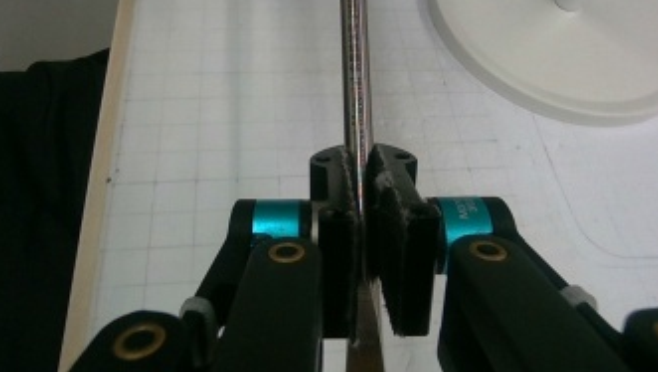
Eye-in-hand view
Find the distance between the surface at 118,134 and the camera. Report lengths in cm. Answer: 25.8 centimeters
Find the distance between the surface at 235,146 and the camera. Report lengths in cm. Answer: 26.2 centimeters
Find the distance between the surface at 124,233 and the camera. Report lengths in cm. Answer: 23.3 centimeters
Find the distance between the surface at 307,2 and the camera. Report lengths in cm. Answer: 31.8 centimeters
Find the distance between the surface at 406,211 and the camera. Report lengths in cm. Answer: 7.8 centimeters
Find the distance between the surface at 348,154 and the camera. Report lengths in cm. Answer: 11.1 centimeters
